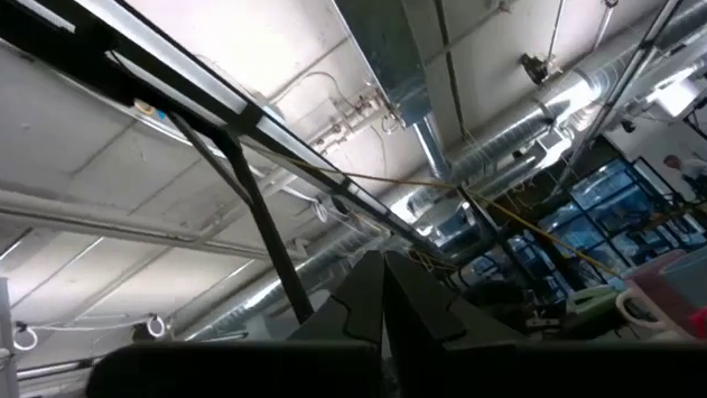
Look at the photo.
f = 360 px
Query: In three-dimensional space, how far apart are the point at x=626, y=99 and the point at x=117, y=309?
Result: 6.95 meters
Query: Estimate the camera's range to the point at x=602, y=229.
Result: 5.57 meters
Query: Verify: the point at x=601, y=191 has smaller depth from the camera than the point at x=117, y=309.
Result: No
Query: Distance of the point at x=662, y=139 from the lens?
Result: 5.06 meters
